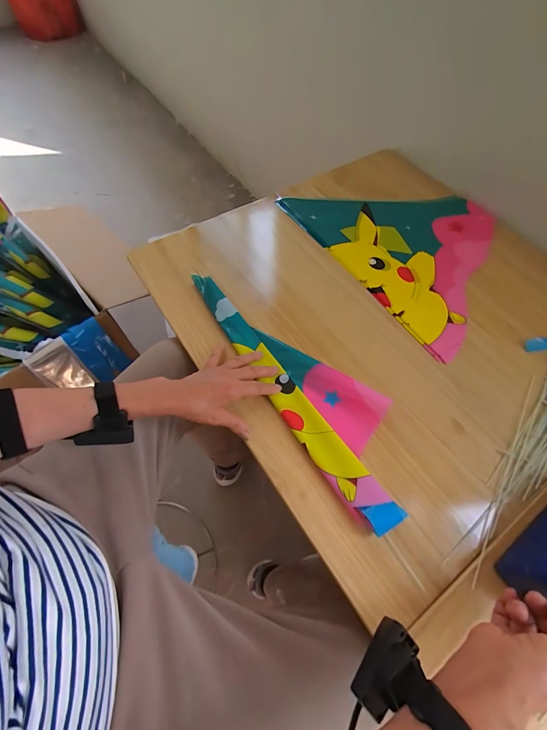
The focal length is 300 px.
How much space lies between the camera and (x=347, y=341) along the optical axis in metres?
0.55

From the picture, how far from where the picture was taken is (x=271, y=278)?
25.47 inches

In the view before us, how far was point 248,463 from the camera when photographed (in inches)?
35.15

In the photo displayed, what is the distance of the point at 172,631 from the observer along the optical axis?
33.8 centimetres

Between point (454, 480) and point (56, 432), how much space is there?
1.730 ft

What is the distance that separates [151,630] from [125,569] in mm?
70

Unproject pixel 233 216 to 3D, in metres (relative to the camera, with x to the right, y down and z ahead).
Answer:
(-0.094, -0.352, 0.716)

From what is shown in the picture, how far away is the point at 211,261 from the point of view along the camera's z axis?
63.1 cm

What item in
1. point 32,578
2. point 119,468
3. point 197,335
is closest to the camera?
point 32,578

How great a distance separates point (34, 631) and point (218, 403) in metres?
0.27

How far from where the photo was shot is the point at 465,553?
39.3 cm

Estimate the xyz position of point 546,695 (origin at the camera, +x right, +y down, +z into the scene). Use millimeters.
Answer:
(211, 256, 235)

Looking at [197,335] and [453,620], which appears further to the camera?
[197,335]

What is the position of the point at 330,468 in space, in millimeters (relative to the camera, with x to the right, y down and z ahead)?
(80, 146, 427)

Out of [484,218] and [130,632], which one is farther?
[484,218]

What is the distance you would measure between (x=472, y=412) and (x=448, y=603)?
271mm

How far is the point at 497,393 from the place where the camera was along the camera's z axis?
507 mm

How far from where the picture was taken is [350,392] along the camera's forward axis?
0.48 m

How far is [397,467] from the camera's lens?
44.9 cm

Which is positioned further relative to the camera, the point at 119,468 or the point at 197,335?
the point at 197,335

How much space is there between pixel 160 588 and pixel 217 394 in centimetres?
23.9

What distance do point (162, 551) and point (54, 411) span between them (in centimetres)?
27.6

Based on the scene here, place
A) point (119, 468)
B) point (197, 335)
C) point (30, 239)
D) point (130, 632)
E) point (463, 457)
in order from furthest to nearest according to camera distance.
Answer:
point (30, 239) → point (197, 335) → point (463, 457) → point (119, 468) → point (130, 632)
